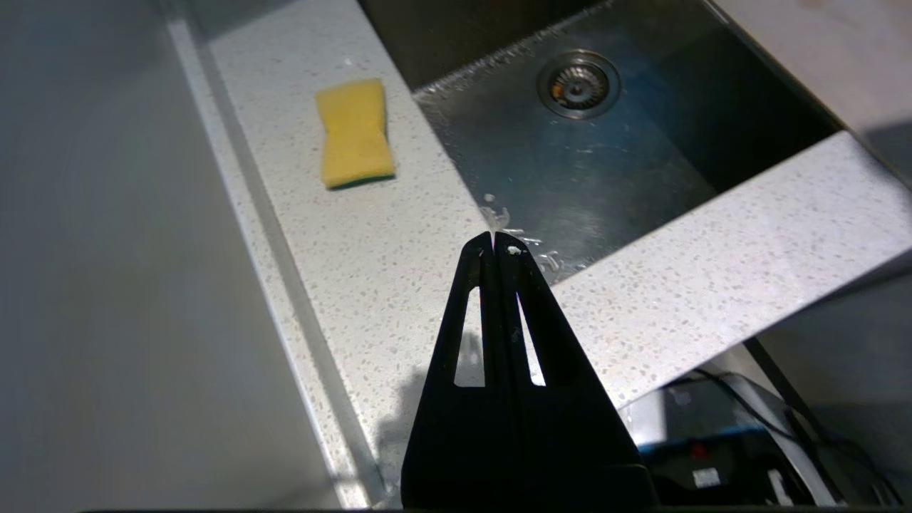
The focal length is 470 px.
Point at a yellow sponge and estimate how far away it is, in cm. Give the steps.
Location: (354, 133)
Edges: (324, 138), (385, 129)
Apparent size = sqrt((385 - 324)^2 + (138 - 129)^2) = 62 px
Actual size: about 5.4 cm
Depth = focal length * actual size / apparent size = 470 * 5.4 / 62 = 40.9 cm
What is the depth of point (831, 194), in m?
0.36
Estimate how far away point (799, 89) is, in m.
0.39
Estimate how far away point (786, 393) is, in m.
1.00
